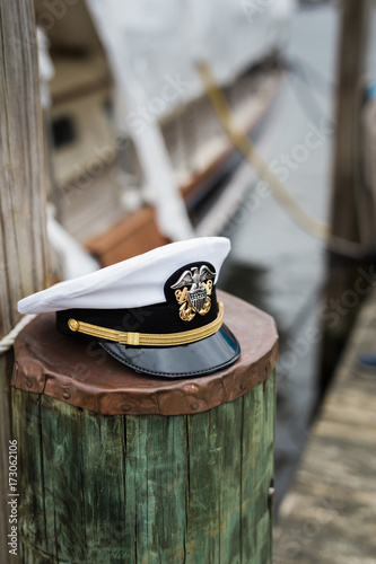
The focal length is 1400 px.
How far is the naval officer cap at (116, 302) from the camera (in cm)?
161.7
